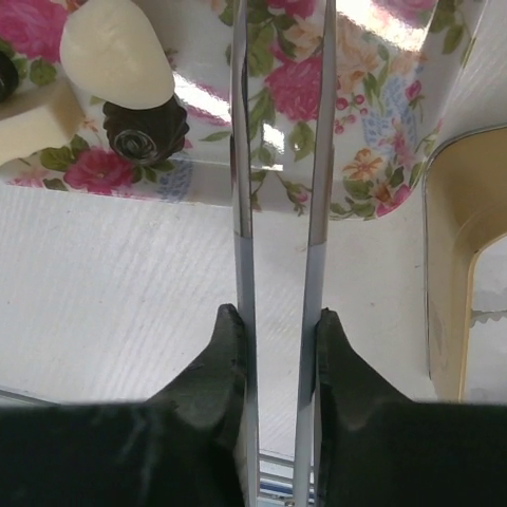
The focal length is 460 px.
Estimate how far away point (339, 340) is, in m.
0.11
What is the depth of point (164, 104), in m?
0.16
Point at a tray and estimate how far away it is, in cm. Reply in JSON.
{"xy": [406, 37], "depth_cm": 15.4}
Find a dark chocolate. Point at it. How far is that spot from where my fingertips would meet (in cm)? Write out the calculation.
Where the fingertips would meet: at (286, 312), depth ≈ 14.9 cm
Dark chocolate: at (145, 131), depth ≈ 15.4 cm
Ahead = object depth − fingertip depth = 15.4 − 14.9 = 0.5 cm
Right of the fingertips ≈ -4.8 cm
Down from the fingertips ≈ -6.0 cm
Distance = √(ahead² + right² + down²) = √(0.5² + (-4.8)² + (-6.0)²) = 7.7 cm
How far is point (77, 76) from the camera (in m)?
0.14
